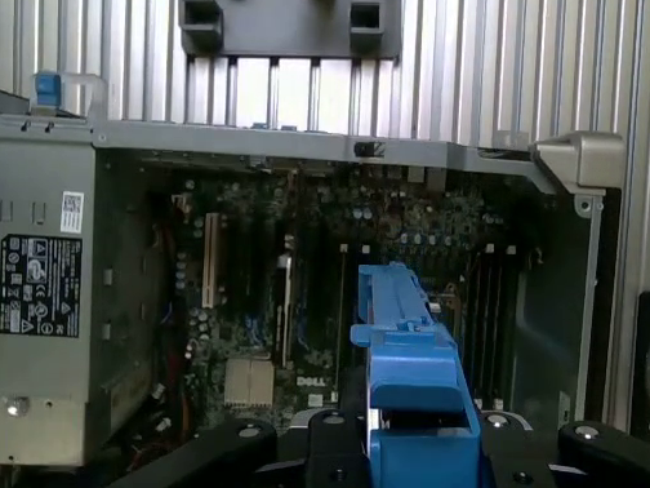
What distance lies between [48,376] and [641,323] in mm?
536

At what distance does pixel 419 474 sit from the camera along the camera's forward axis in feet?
0.343

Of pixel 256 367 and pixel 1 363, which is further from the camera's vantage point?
pixel 256 367

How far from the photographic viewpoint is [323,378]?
49.4cm

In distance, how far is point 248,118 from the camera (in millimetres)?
492

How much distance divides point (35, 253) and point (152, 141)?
4.13 inches

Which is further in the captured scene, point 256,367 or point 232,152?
point 256,367

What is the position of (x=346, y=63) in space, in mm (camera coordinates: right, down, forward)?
(21, -174, 490)

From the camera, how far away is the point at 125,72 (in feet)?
1.601

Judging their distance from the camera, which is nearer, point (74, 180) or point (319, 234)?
point (74, 180)

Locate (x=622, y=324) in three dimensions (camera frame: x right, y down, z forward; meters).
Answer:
(0.311, 0.085, 0.515)

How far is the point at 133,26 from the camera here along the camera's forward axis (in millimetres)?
486

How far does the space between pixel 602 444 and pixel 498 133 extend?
1.419 feet

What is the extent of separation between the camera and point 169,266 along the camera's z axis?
1.563 ft

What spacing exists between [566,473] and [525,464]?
0.018 meters

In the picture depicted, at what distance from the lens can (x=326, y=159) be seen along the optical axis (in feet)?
1.069

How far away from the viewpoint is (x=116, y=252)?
0.373 meters

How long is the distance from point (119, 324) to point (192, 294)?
0.334 feet

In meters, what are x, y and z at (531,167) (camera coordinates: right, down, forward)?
(0.143, -0.053, 0.342)

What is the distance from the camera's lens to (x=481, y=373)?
0.489 m

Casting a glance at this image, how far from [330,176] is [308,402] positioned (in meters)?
0.216
